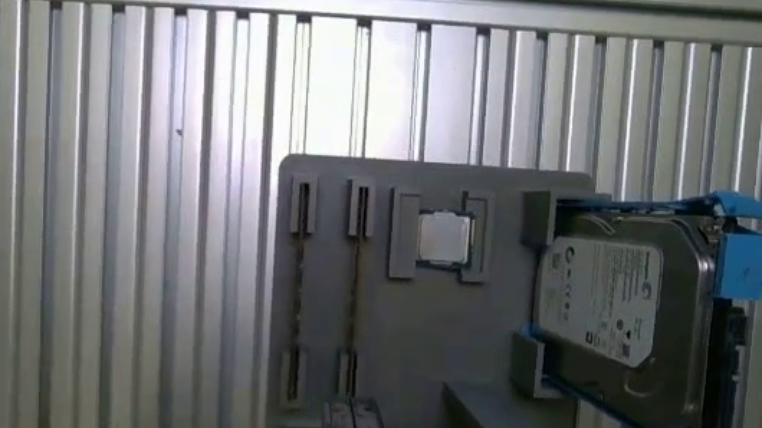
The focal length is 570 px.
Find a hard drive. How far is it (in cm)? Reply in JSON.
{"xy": [624, 319], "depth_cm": 27.6}
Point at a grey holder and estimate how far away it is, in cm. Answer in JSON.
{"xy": [423, 346], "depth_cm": 37.3}
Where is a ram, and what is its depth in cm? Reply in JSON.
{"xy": [355, 296], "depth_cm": 36.6}
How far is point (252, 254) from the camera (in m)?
0.373
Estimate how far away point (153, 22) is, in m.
0.365
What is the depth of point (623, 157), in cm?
38.0
